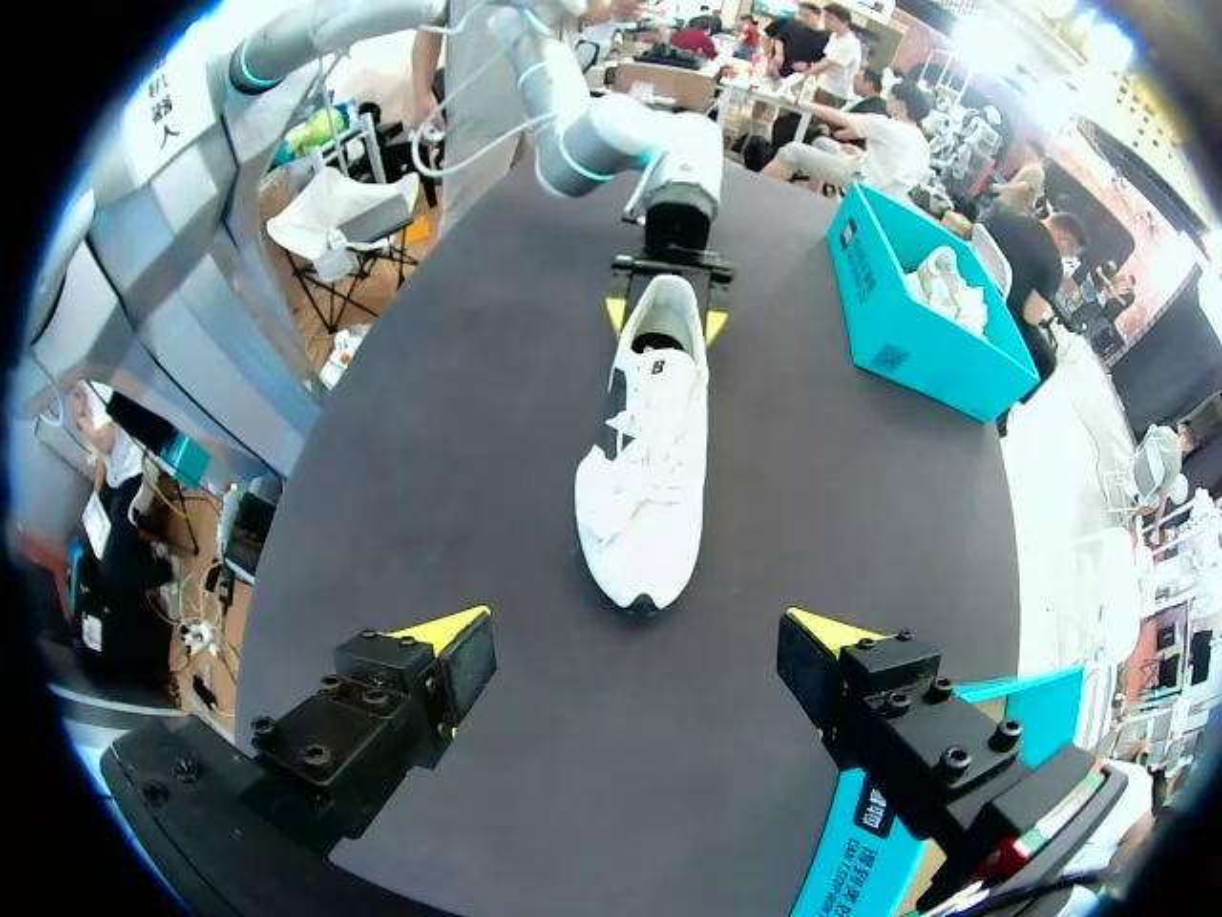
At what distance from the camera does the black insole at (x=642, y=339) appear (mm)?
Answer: 365 mm
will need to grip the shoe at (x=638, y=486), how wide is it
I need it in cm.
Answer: 8.6 cm
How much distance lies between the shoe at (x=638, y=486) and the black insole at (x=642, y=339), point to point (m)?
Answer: 0.152 m
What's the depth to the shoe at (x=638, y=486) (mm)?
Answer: 296 mm
